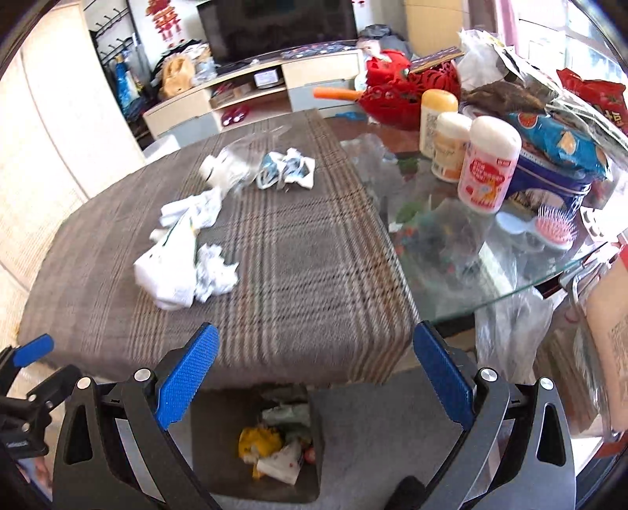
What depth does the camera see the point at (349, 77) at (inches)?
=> 46.1 inches
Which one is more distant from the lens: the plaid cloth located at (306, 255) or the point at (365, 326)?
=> the plaid cloth located at (306, 255)
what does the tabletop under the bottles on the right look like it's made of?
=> It looks like clear glass.
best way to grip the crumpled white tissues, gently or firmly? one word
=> Gently
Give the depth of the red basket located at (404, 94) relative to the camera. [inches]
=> 11.1 inches
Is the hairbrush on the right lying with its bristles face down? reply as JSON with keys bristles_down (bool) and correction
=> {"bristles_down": false, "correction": "The hairbrush's bristles are facing up."}
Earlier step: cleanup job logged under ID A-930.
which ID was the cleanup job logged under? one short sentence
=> The cleanup job was logged under ID A-930.
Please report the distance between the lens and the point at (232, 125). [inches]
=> 55.3 inches
